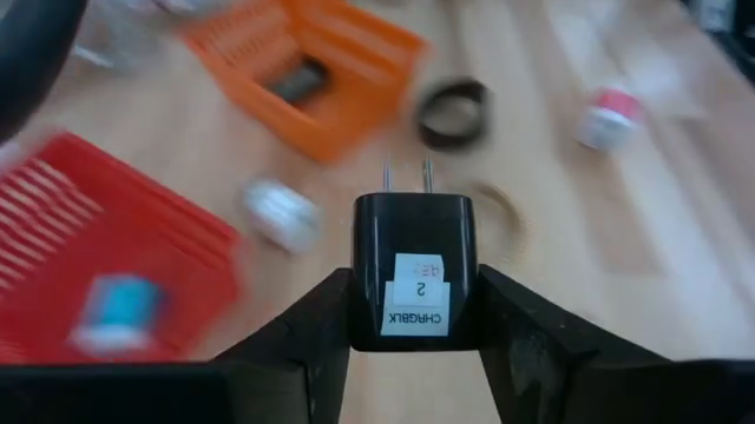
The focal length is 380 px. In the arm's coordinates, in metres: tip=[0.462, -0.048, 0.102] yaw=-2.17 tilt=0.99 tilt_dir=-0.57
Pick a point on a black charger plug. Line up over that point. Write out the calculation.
Black charger plug: at (415, 265)
Where the gripper would land: (415, 281)
Offset right in the picture ≈ 0.000 m
Offset up in the picture ≈ -0.005 m, ignoring height (the point only appears above the landing spot because of the viewpoint)
Picture right, in the arm's axes = (cos(yaw), sin(yaw)) = (cos(-2.17), sin(-2.17)) = (-0.564, -0.826)
Picture up, in the arm's axes = (-sin(yaw), cos(yaw)) = (0.826, -0.564)
Move = offset right · picture right + offset up · picture up = 0.000 · (-0.564, -0.826) + (-0.005) · (0.826, -0.564) = (-0.004, 0.003) m
New position = tip + move = (0.462, -0.048) + (-0.004, 0.003) = (0.458, -0.045) m
Distance to move = √((-0.004)² + 0.003²) = 0.005 m
Lined up before moving (within 0.02 m)? 0.005 < 0.02, so yes
